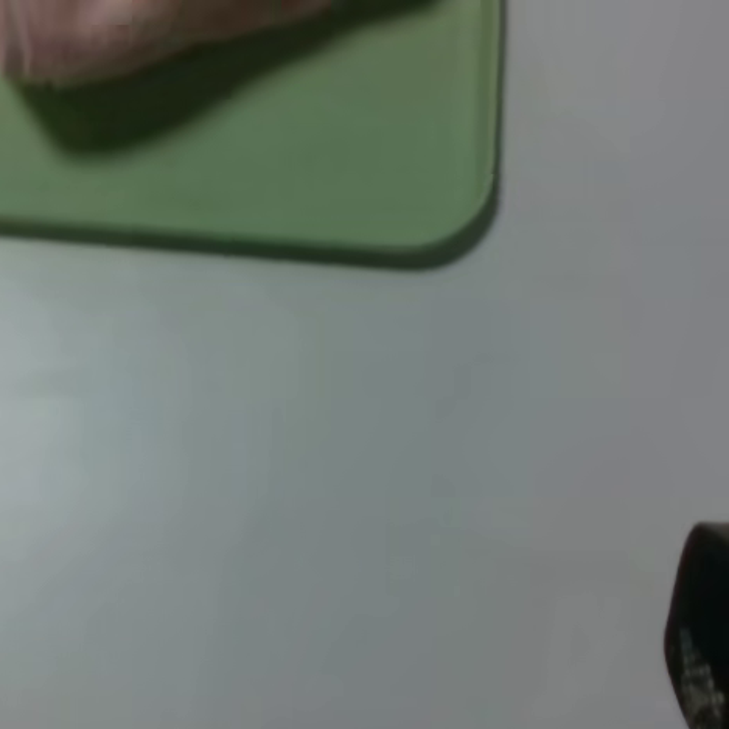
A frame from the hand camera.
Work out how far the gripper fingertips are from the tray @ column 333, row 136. approx. 0.267 metres
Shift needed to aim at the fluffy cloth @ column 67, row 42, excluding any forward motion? left 0.064 metres, up 0.053 metres
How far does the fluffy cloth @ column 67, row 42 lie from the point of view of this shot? approx. 0.341 metres
